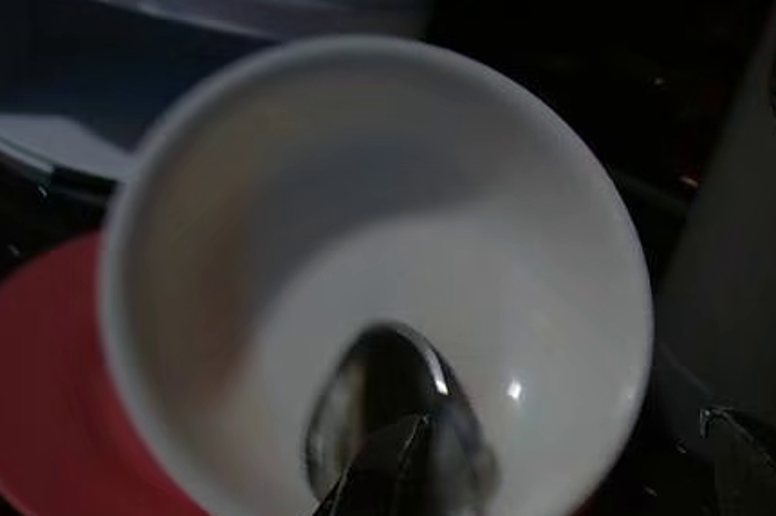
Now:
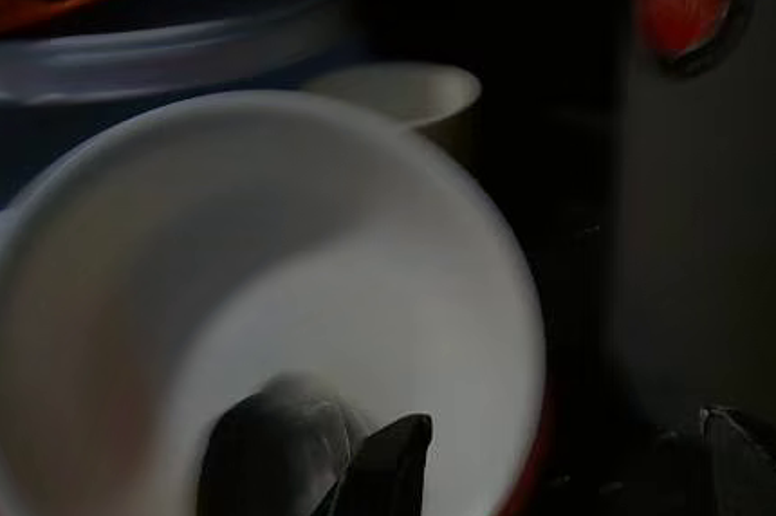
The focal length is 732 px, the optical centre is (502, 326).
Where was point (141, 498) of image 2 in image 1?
[239, 409]
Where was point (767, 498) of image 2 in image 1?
on the gripper
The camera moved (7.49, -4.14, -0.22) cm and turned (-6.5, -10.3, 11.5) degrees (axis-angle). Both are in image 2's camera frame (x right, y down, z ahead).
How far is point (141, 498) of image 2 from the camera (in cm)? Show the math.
Same point in image 1: (239, 409)
Lens distortion: small
With the camera's turn undone = (239, 409) rotated by (6.5, 10.3, -11.5) degrees = (393, 359)
Disparity in x = 393 - 141 = 252 px
Pixels from centre = 393 - 502 = -109 px
Depth = (focal length · move right - pixels from centre · move ahead) / disparity = (732 · 7.49 - (-109) · (-0.22)) / 252 = (5482.68 - 23.98) / 252 = 5458.7 / 252 = 21.7 cm
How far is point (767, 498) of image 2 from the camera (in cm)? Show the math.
Same point in image 1: it moves with the camera, so can't triangulate
Estimated depth ≈ 8.8 cm
